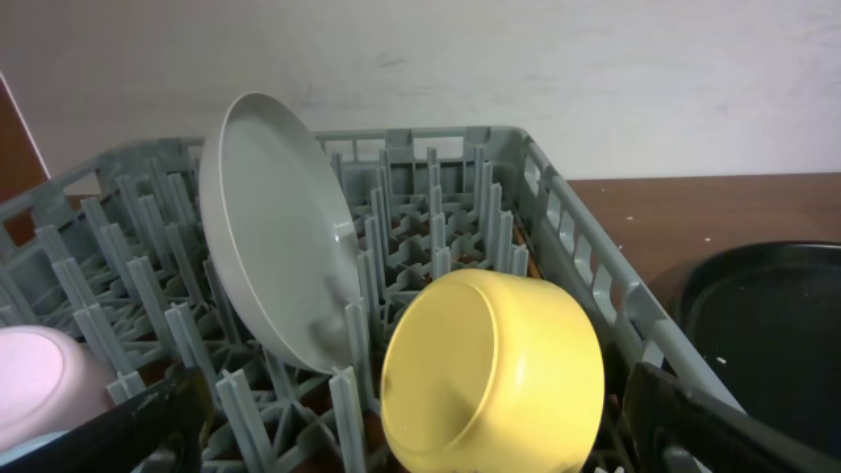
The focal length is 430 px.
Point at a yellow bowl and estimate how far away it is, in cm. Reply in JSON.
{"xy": [493, 375], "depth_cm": 17.0}
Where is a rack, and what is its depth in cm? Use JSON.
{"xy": [577, 250], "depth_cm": 31.7}
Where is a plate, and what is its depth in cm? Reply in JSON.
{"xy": [270, 237], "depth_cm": 28.3}
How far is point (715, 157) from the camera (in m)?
0.61
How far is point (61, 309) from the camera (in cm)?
37.1
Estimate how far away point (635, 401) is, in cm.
9.2
